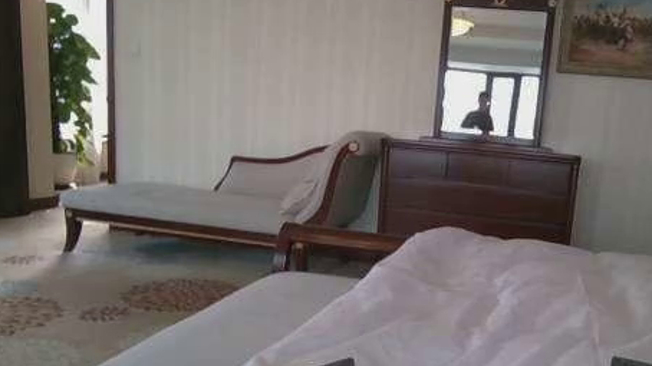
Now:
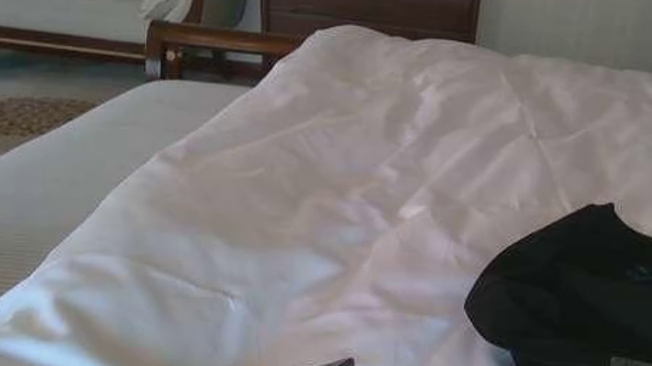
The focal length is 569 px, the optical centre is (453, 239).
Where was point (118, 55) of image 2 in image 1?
[257, 244]
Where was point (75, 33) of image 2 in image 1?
[227, 227]
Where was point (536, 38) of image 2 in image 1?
[633, 228]
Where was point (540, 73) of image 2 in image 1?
[619, 274]
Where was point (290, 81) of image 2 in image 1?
[380, 285]
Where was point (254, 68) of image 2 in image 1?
[368, 256]
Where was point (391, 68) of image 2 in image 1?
[476, 269]
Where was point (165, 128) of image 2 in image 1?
[279, 317]
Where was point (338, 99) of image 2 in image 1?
[419, 303]
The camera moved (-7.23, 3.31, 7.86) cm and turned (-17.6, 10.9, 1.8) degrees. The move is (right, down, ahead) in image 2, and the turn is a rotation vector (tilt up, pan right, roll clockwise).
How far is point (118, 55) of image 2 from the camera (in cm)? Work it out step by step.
Same point in image 1: (257, 244)
Lens distortion: small
Corrected for the turn = (257, 244) rotated by (17.6, -10.9, -1.8) degrees = (109, 64)
Shift in x = 109 - 118 = -9 px, too small to triangulate
Depth ≈ 276.3 cm
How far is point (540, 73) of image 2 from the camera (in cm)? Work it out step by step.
Same point in image 1: (619, 274)
Lens distortion: small
Corrected for the turn = (619, 274) rotated by (17.6, -10.9, -1.8) degrees = (507, 94)
Shift in x = 507 - 540 = -33 px
Pixels from centre = 507 - 453 = 54 px
Depth = (focal length · move right - pixels from centre · move ahead) / shift = (569 · (-7.23) - 54 · 7.86) / (-33) = (-4113.87 - 424.44) / (-33) = -4538.31 / (-33) = 137.5 cm
